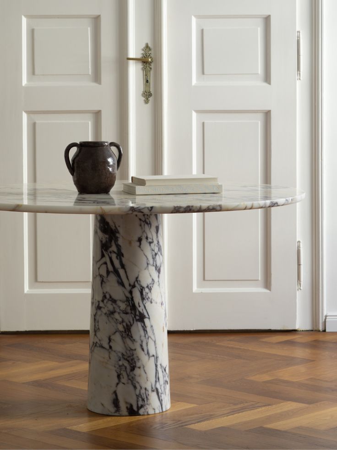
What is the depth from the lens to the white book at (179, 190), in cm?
362.7
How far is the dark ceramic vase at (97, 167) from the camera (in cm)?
371.2
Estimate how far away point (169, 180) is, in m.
3.65
